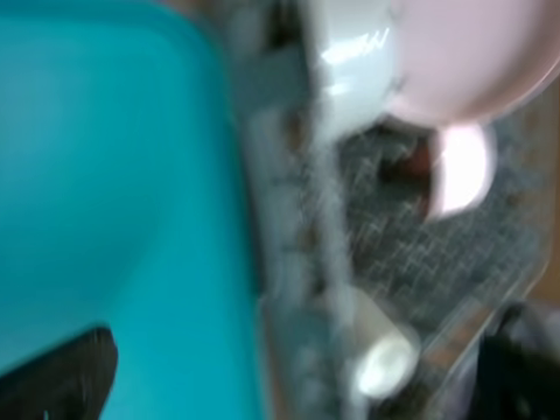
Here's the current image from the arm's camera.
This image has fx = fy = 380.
How much extra depth does the point at 425,155 have over the point at 162,203?
1: 0.030 metres 2: 0.043 metres 3: 0.062 metres 4: 0.089 metres
Answer: 3: 0.062 metres
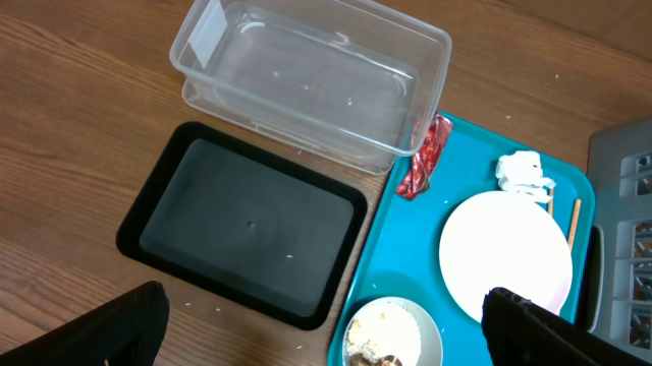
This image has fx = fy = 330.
How much extra depth does the point at 250,208 have over the point at 571,350?
1: 0.241 metres 2: 0.382 metres
Answer: 2: 0.382 metres
